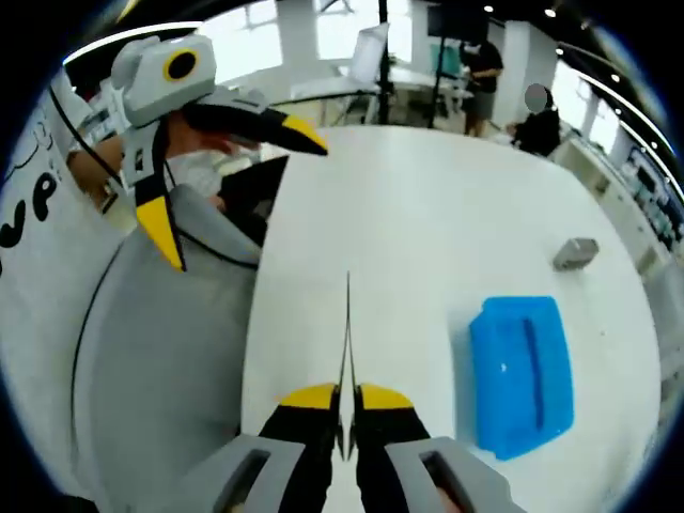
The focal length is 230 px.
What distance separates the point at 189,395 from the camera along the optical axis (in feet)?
0.561

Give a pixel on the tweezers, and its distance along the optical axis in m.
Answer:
(347,320), 0.249 m

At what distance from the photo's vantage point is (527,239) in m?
0.313

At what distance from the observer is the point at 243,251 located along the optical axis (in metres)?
0.286

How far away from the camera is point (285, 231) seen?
330 mm

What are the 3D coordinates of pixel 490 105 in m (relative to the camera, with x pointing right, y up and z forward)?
(1.440, 1.644, 1.431)

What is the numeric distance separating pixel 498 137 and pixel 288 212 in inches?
76.59

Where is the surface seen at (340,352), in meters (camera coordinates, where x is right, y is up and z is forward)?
(-0.004, -0.086, 0.229)

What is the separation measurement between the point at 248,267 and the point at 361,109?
2002mm

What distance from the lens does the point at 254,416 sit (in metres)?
0.187

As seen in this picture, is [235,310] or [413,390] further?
[235,310]

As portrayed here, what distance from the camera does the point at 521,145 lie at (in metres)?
1.164

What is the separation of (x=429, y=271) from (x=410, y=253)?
3.6 centimetres

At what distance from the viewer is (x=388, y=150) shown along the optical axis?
0.474 meters

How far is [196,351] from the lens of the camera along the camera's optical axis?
0.198 metres

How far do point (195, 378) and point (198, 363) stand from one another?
0.059ft

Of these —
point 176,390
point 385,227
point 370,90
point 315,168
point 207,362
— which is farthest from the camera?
point 370,90

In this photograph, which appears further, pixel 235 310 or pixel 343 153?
pixel 343 153
